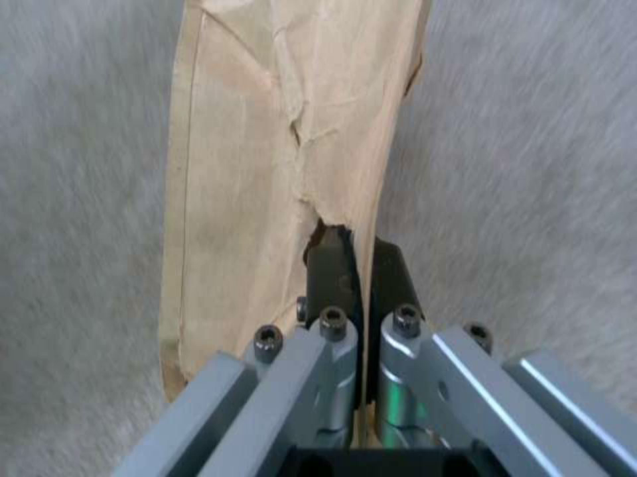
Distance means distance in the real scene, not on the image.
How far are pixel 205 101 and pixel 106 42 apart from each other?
0.121 metres

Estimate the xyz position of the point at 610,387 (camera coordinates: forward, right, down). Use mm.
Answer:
(162, 147, 57)

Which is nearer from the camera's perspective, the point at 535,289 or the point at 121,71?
the point at 535,289

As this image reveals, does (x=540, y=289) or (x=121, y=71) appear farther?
(x=121, y=71)

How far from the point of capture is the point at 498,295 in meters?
0.177

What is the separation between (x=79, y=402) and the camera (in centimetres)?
19.5

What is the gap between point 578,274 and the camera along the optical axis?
0.174 meters

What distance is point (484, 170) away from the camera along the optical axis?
19.2cm

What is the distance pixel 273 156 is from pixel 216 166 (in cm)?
3.4

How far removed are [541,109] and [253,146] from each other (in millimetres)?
174

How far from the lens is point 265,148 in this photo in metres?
0.186

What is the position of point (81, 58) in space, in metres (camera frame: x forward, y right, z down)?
(0.247, -0.182, -0.102)

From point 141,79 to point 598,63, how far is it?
0.995 ft

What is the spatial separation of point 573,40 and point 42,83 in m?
0.374

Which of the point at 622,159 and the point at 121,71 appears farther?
the point at 121,71

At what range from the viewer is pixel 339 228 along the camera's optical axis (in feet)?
0.455

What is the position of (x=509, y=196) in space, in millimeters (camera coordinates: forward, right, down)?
(187, 111, -17)

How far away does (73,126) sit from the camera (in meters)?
0.235

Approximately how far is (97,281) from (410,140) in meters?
0.213

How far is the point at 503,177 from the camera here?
190mm

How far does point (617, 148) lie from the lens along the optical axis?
0.185 m
